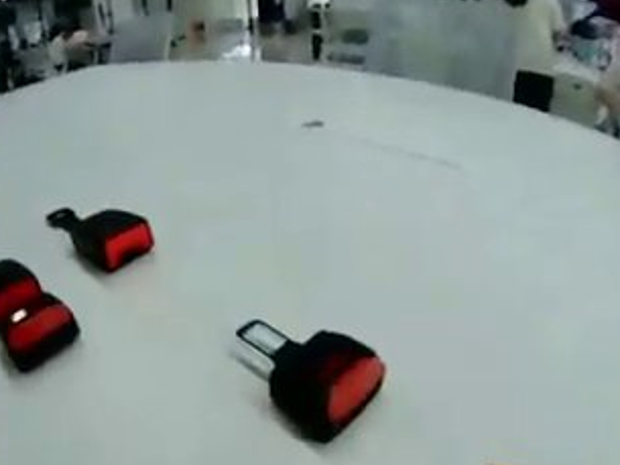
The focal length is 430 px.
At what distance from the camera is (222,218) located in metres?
0.403

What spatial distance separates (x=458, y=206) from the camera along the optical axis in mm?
444

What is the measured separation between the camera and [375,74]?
3.992 ft

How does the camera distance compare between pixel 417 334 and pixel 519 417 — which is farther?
pixel 417 334

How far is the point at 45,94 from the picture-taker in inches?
48.68

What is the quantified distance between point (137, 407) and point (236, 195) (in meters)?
0.275

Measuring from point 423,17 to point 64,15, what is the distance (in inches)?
230.67

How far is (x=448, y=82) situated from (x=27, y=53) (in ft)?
18.133

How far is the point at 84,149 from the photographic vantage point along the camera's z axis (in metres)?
0.617

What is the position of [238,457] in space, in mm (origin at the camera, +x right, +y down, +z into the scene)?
(-32, 110, 189)

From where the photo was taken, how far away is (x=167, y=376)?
0.231 meters

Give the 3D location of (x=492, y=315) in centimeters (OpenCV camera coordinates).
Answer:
(13.7, 5.6, 29.4)

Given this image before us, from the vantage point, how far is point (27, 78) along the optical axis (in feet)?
14.527

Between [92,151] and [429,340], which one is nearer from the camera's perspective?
[429,340]

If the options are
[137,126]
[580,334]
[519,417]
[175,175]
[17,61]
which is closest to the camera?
[519,417]

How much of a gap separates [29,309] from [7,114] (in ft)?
3.675

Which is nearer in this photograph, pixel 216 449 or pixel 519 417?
pixel 216 449

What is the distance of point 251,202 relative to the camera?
0.433 meters

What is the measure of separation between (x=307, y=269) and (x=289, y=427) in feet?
0.477

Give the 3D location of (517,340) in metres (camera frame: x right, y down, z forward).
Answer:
(0.149, 0.069, 0.272)

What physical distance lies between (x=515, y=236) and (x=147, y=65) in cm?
158.3

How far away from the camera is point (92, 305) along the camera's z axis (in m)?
0.284

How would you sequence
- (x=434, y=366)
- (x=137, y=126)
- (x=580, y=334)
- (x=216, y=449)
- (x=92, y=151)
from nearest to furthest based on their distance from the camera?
(x=216, y=449) → (x=434, y=366) → (x=580, y=334) → (x=92, y=151) → (x=137, y=126)
